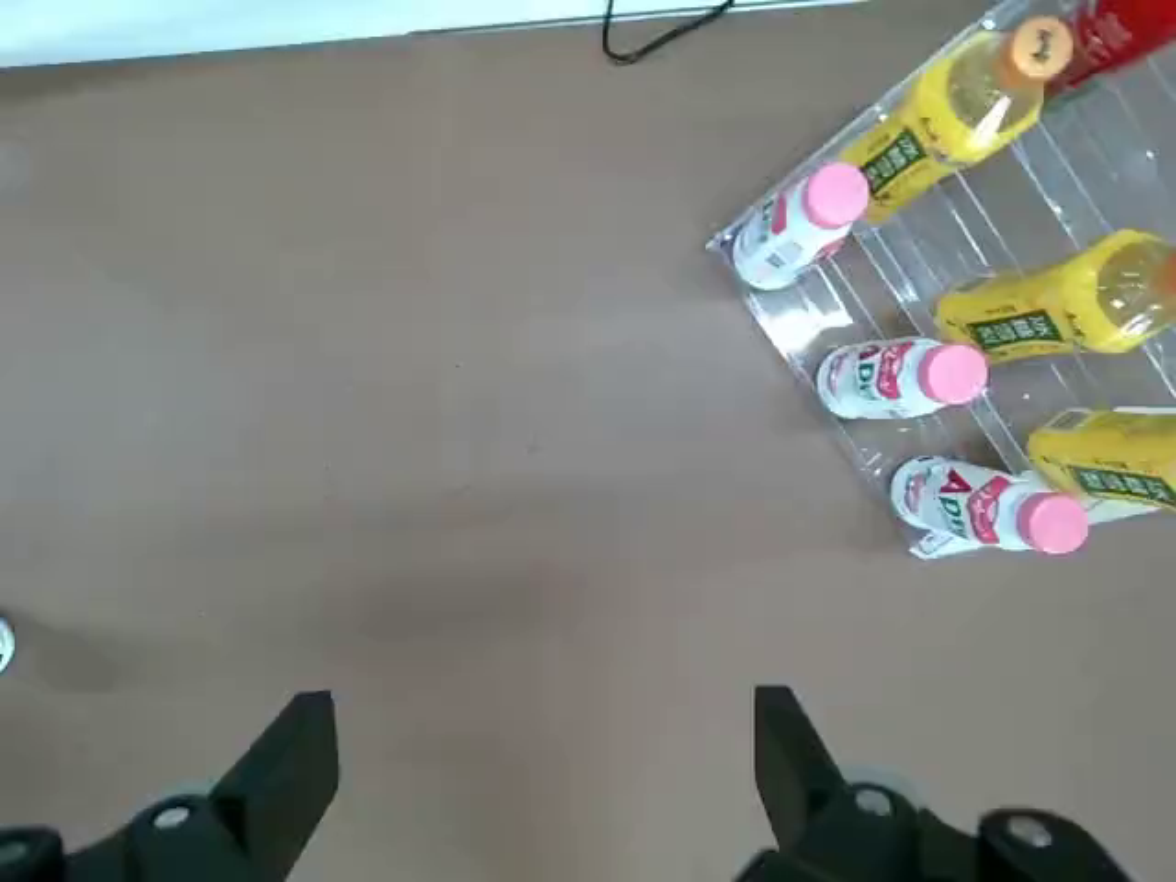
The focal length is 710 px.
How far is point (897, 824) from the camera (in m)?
0.091
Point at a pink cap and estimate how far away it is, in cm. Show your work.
Pixel: (835, 192)
Opposite edges: (836, 162), (836, 228)
Size in pixels = 228 - 162 = 66 px
True size ~ 4.1 cm
Depth = focal length * true size / size in pixels = 710 * 4.1 / 66 = 44.1 cm
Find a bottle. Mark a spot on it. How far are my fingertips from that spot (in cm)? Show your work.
Where the fingertips would meet: pixel (551, 693), depth ~ 15.6 cm
Bottle: pixel (915, 375), depth ~ 47.6 cm
Ahead = object depth - fingertip depth = 47.6 - 15.6 = 32.0 cm
Right of the fingertips ~ 22.7 cm
Down from the fingertips ~ -10.1 cm
Total distance = sqrt(ahead**2 + right**2 + down**2) = sqrt(32.0**2 + 22.7**2 + (-10.1)**2) = 40.5 cm
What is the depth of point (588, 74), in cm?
64.4
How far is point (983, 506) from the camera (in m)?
0.507
